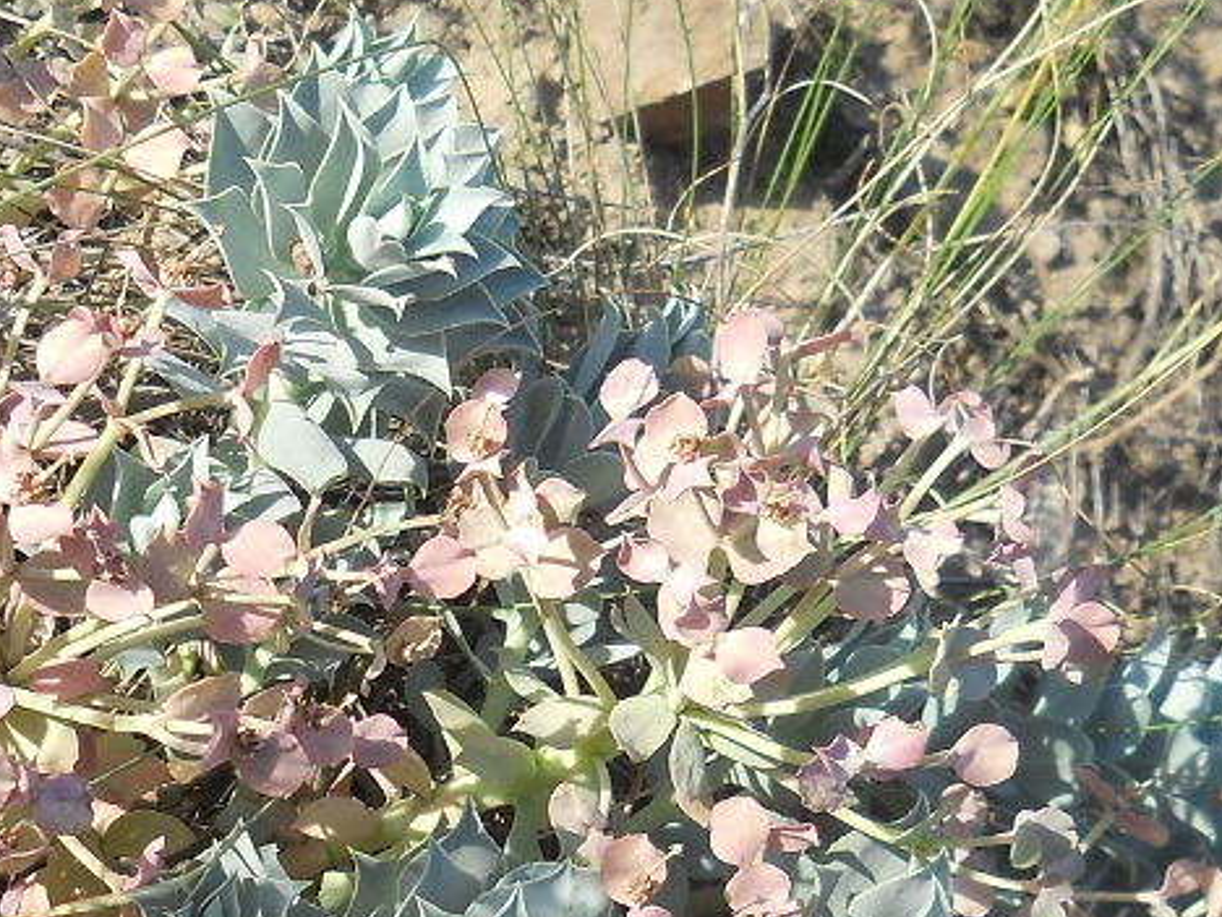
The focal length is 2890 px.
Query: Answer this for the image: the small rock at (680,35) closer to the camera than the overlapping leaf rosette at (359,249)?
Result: No
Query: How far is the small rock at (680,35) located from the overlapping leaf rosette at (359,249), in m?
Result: Around 0.212 meters
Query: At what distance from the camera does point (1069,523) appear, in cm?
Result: Around 79.2 centimeters
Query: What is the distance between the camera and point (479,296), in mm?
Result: Around 595 millimeters
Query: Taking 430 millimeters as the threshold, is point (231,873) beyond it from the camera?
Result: Yes
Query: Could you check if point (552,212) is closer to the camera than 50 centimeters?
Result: No
